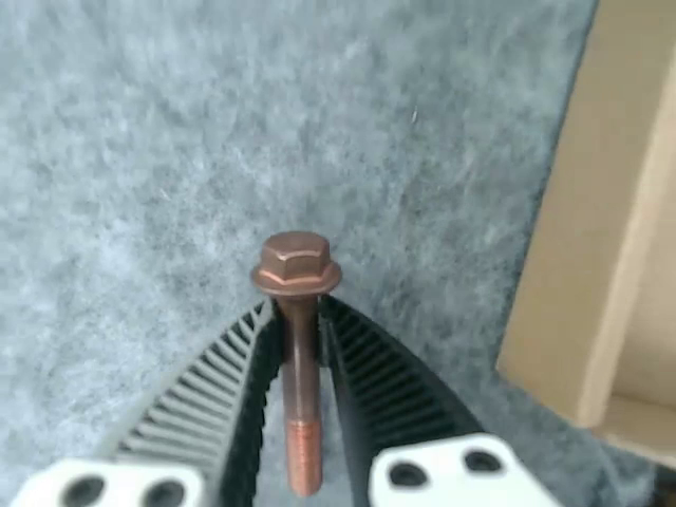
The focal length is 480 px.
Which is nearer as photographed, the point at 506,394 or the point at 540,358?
the point at 540,358

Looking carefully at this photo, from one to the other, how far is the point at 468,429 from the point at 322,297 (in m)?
0.049

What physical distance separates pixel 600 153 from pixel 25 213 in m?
0.144

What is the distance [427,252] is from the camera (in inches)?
5.24

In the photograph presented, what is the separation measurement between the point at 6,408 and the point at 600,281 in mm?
152

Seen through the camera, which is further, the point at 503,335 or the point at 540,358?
the point at 503,335

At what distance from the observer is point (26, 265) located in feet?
0.421

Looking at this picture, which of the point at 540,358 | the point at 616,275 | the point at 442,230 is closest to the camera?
the point at 616,275

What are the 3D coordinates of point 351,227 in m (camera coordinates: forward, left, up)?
(0.132, -0.004, 0.008)

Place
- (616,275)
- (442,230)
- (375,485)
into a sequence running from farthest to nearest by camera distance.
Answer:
(442,230)
(616,275)
(375,485)

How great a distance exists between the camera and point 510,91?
132 mm

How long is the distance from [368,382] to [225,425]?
1.07 inches

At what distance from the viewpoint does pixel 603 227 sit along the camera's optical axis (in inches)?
3.92

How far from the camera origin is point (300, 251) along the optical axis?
0.329 ft

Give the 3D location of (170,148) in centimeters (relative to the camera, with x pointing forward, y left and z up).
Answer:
(12.8, 4.5, 2.9)

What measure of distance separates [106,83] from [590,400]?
0.136 m

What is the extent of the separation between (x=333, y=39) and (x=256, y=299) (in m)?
0.073

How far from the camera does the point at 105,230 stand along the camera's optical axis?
12.9 cm

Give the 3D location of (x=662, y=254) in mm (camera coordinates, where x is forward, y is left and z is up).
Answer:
(134, -91, 1)

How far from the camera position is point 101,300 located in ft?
0.425

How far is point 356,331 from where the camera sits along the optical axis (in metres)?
0.105

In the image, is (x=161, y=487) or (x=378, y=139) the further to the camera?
(x=378, y=139)

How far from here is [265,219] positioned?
13.0cm
